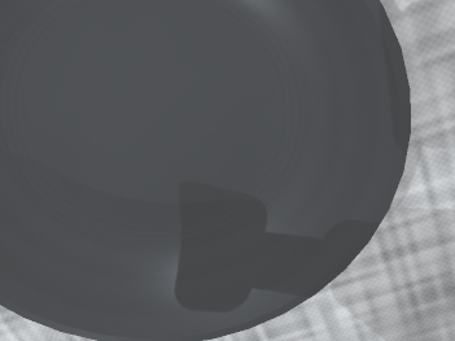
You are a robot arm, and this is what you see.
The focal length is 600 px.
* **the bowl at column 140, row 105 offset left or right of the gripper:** Left 0.021 m.
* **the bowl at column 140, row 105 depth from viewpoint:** 0.177 m.
